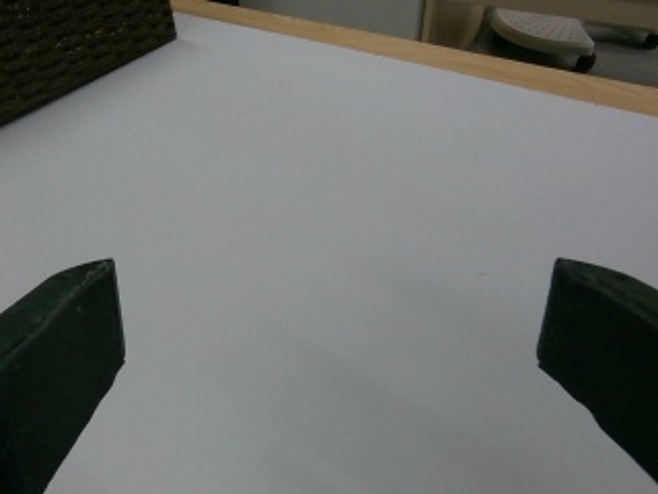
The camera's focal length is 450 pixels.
In this image, the depth of the bare table at column 317, row 206 is roughly 29.7 cm.
The surface at column 521, row 182 appears at a camera distance of 31.2 cm.
In this image, the depth of the surface at column 200, row 87 is roughly 41.7 cm.
The photo places the surface at column 260, row 66 at a depth of 44.3 cm.
In this image, the depth of the surface at column 406, row 159 is roughly 33.2 cm.
